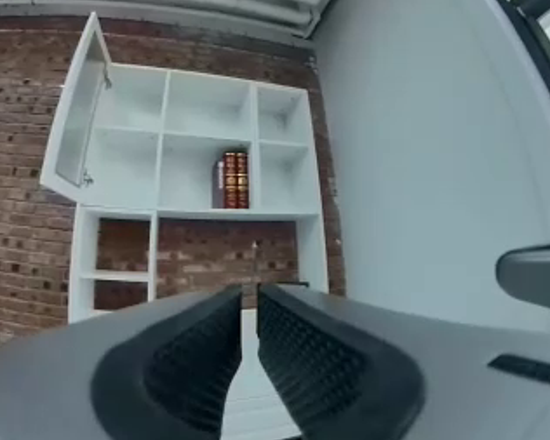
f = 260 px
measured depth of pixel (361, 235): 144 centimetres.
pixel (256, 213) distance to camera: 107 centimetres.
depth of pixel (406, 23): 96 centimetres.
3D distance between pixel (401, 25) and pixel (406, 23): 3 centimetres.
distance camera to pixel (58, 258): 101 centimetres.
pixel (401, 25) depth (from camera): 99 centimetres.
